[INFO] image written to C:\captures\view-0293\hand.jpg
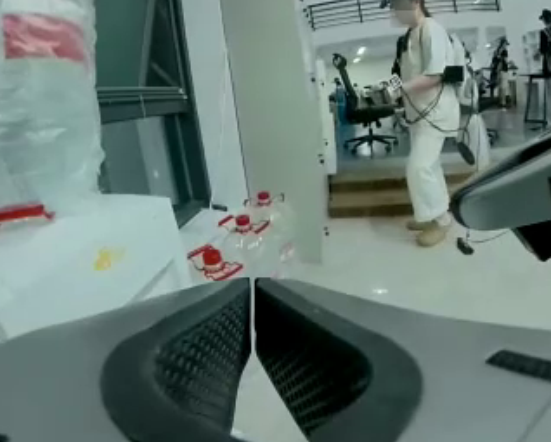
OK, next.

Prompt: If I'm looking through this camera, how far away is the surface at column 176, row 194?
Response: ~175.4cm.

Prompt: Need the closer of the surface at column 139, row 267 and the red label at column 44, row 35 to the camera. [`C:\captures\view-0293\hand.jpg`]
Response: The red label at column 44, row 35.

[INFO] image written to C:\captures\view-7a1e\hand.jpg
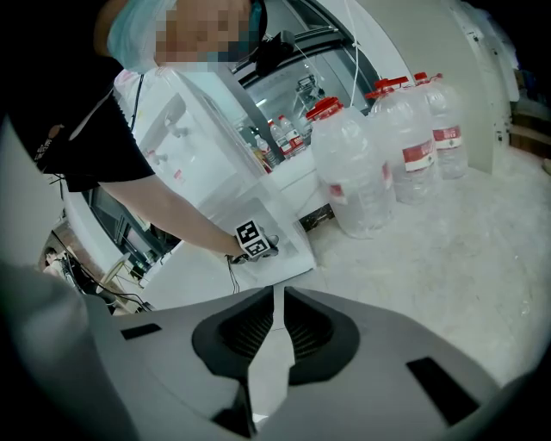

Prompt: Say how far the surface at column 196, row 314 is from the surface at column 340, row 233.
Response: ~62.2cm.

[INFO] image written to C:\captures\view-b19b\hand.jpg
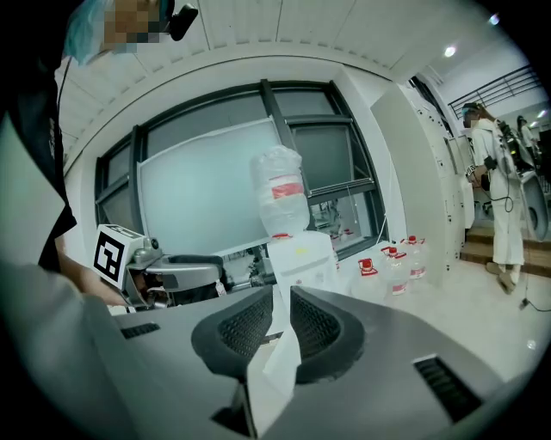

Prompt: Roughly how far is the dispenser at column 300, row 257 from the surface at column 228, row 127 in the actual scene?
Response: ~147.5cm.

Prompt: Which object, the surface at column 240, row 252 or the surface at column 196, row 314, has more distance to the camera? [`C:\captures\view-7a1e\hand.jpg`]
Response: The surface at column 240, row 252.

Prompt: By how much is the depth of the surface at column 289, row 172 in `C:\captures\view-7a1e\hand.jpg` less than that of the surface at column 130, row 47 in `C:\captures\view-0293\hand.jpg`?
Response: 52.8cm.

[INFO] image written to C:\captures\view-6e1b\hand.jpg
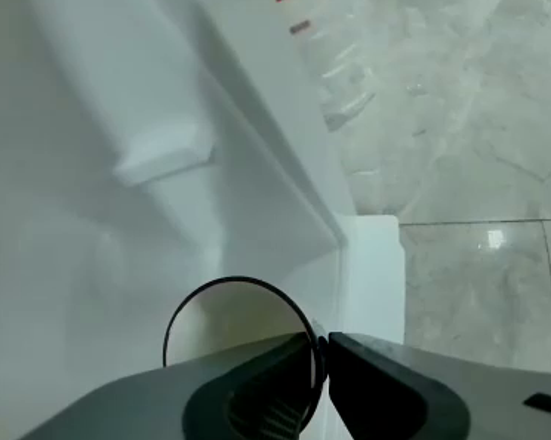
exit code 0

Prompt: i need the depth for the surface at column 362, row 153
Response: ~29.8cm.

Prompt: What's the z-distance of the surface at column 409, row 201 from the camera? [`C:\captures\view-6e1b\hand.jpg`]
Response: ~24.2cm.

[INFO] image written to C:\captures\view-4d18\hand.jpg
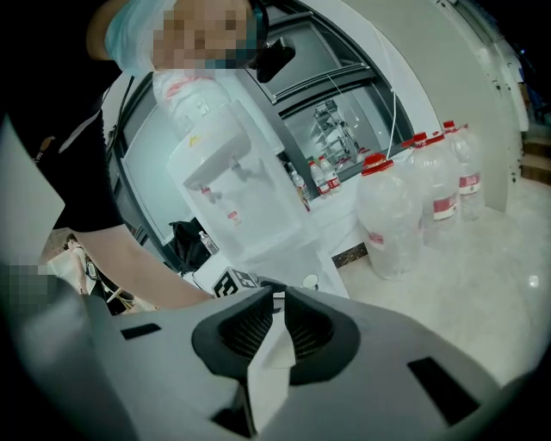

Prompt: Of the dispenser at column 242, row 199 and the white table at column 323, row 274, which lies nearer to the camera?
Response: The dispenser.

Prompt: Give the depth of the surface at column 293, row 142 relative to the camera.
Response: ~80.7cm.

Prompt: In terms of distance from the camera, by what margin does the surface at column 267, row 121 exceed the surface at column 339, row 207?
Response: ~15.4cm.

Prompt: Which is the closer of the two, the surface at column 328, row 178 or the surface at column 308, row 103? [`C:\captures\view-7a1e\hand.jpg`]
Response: The surface at column 328, row 178.

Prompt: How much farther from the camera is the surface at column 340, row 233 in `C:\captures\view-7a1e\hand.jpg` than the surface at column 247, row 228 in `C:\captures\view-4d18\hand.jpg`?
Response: 17.0cm.

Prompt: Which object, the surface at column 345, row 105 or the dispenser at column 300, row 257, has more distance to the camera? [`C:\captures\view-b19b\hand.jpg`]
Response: The surface at column 345, row 105.

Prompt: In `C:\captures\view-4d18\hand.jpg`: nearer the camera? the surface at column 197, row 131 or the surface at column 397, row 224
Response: The surface at column 197, row 131.

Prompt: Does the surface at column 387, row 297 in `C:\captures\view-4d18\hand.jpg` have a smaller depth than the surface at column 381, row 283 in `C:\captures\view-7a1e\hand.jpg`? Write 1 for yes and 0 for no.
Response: 0

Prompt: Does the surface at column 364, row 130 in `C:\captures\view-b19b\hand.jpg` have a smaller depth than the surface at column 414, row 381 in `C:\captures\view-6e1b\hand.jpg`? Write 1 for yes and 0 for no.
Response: 0

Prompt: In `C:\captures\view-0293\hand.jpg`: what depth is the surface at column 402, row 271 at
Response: ~152.4cm.

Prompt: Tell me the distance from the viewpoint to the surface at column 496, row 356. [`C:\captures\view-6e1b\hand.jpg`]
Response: ~13.6cm.

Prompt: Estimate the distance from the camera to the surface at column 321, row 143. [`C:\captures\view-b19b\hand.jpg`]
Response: ~137.2cm.

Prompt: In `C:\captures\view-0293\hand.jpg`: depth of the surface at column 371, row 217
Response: ~221.4cm.

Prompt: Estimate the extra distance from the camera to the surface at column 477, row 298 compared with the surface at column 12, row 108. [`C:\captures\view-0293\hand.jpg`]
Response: ~99.5cm.

